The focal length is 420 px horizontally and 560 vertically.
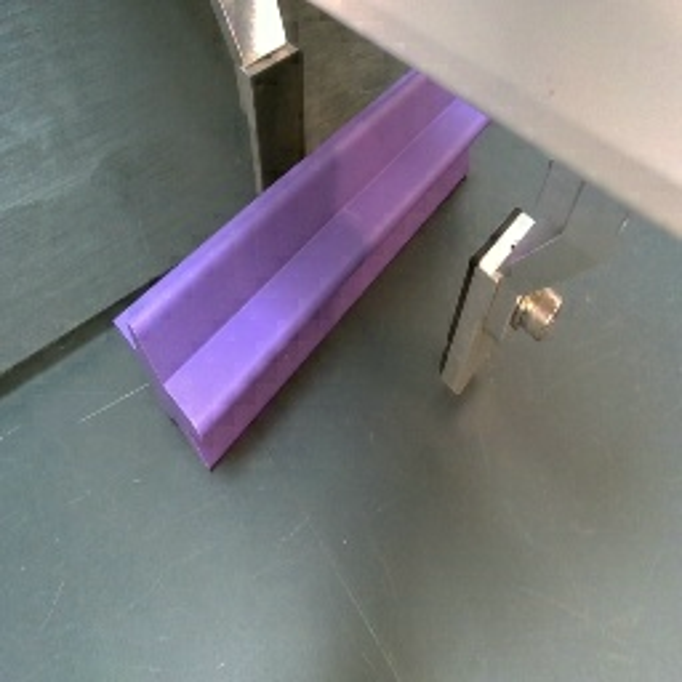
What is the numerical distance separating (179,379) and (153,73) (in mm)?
97

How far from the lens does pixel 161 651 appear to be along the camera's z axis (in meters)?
0.104

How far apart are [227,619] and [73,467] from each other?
0.064 metres

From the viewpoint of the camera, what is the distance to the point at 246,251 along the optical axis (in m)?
0.118

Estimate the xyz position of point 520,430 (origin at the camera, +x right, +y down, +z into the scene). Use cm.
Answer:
(5.9, 2.0, 13.0)

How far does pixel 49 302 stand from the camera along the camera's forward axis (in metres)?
0.144

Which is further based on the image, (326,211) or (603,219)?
(326,211)

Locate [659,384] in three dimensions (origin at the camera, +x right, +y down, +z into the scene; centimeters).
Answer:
(10.7, 1.0, 13.5)

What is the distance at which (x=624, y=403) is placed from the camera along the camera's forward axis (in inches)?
5.22

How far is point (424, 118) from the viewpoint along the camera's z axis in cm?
16.1

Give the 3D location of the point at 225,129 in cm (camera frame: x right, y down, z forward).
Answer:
(-4.3, -6.4, 16.5)

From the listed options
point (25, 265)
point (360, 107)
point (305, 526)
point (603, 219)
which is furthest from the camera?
point (360, 107)

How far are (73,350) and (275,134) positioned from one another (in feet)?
0.310

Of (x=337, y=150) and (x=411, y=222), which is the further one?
(x=411, y=222)

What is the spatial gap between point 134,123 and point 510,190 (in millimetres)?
157

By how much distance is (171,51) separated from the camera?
6.11 inches

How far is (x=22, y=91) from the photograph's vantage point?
0.451 ft

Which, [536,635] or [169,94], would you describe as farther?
[169,94]

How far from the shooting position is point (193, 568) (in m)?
0.114

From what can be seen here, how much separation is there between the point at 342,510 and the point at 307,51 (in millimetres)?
142

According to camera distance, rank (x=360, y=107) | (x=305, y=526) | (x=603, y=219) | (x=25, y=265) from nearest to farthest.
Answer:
(x=603, y=219) < (x=305, y=526) < (x=25, y=265) < (x=360, y=107)

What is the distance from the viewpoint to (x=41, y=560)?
11.6cm

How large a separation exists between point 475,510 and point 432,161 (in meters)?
0.093
